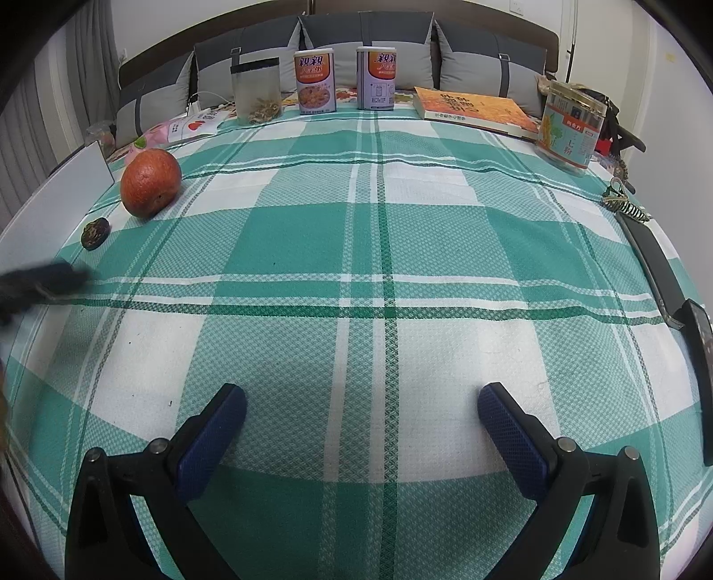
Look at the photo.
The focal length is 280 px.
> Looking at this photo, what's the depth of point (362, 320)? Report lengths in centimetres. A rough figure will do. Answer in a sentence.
In camera coordinates, point (362, 320) has a depth of 13 cm.
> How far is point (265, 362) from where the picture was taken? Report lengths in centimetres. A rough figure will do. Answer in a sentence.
The distance between the lens and point (265, 362) is 12 cm.
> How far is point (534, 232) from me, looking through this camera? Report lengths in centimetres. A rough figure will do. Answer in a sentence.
The camera sees point (534, 232) at a depth of 17 cm.
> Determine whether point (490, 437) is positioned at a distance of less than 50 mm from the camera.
no
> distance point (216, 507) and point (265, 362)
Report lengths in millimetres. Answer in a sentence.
The segment joining point (216, 507) and point (265, 362) has a length of 70 mm.
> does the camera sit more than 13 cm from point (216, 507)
no
